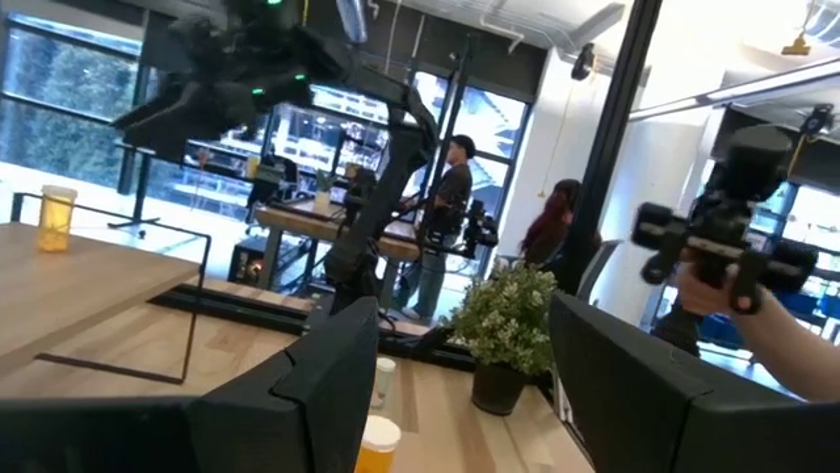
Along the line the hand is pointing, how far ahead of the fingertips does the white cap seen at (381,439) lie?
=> 20.2 cm
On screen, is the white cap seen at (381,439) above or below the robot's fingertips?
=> Below
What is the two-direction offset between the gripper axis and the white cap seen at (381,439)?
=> Left 5.0 cm / down 24.4 cm
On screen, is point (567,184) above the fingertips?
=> Yes
